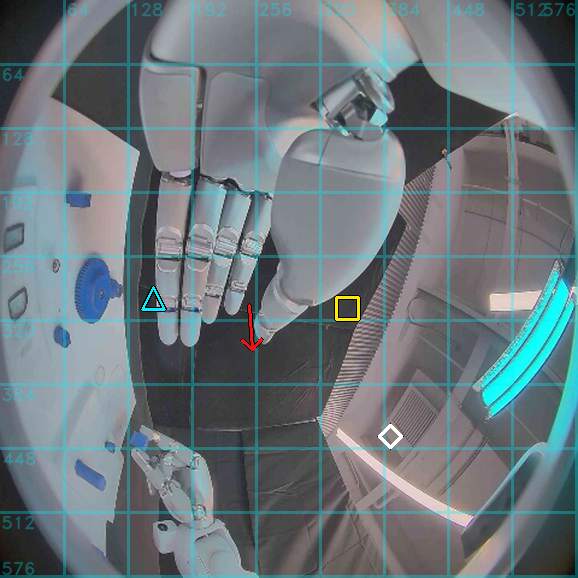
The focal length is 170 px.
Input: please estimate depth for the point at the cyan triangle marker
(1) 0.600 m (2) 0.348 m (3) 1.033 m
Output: (1)
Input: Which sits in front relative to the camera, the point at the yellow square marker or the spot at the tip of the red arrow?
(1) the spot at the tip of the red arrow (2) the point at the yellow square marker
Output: (1)
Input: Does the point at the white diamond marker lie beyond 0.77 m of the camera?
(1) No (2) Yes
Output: (2)
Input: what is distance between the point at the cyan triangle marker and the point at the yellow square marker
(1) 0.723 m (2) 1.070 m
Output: (2)
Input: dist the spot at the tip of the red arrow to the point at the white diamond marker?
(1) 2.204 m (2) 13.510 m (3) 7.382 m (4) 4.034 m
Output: (1)
